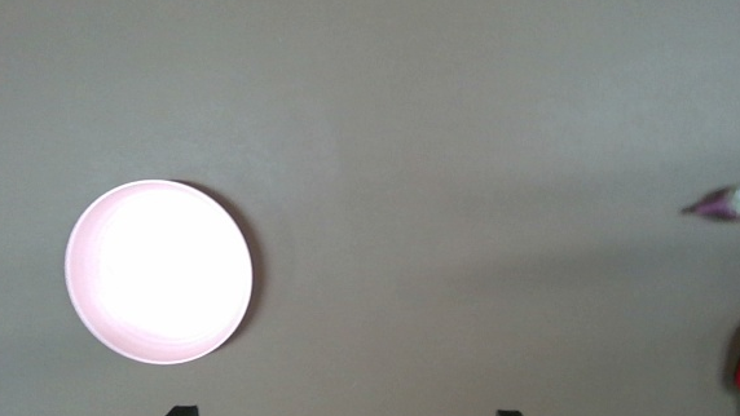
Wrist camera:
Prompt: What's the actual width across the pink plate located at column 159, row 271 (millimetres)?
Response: 199 millimeters

